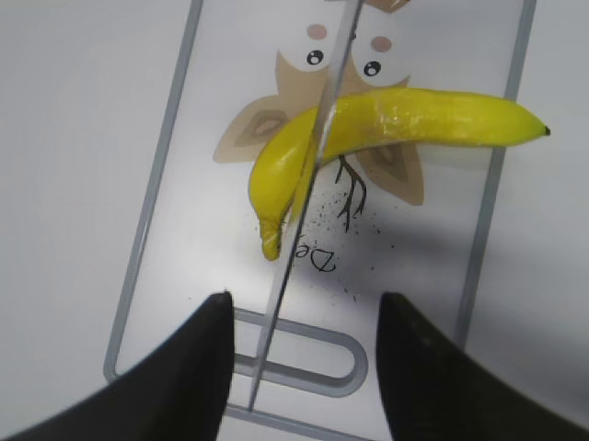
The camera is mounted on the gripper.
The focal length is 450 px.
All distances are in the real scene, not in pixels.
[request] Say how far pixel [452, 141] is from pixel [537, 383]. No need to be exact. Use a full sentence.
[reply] A string stretched from pixel [452, 141] to pixel [537, 383] would measure 17 centimetres.
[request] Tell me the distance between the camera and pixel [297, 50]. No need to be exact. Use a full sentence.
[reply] The distance between the camera and pixel [297, 50] comes out to 29 centimetres.
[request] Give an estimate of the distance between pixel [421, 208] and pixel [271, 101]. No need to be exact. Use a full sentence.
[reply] The estimated distance from pixel [271, 101] to pixel [421, 208] is 12 centimetres.
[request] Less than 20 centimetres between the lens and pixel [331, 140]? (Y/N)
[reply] N
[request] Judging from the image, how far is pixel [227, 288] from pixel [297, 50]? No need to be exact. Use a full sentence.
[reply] A straight line from pixel [227, 288] to pixel [297, 50] would be 16 centimetres long.
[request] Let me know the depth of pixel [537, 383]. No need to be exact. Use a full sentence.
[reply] The distance between the lens and pixel [537, 383] is 29 centimetres.
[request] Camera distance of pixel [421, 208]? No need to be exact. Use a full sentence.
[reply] Measured from the camera, pixel [421, 208] is 29 centimetres away.
